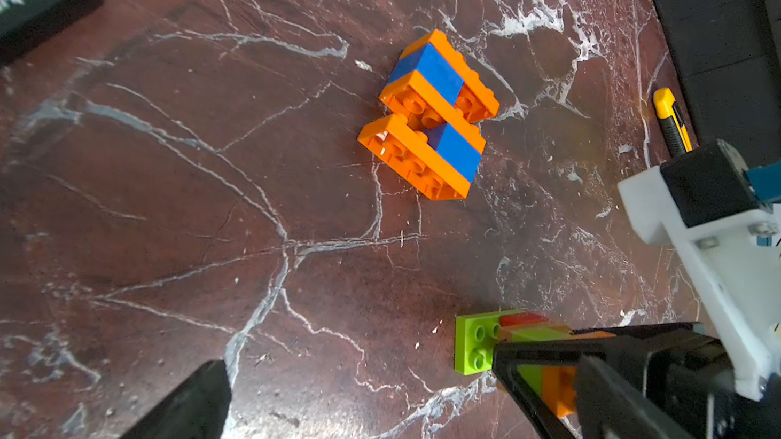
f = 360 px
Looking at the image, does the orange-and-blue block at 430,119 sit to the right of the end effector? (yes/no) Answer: yes
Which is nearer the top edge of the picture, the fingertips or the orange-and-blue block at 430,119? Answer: the orange-and-blue block at 430,119
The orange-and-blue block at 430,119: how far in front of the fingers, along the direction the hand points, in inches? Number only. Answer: 5.5
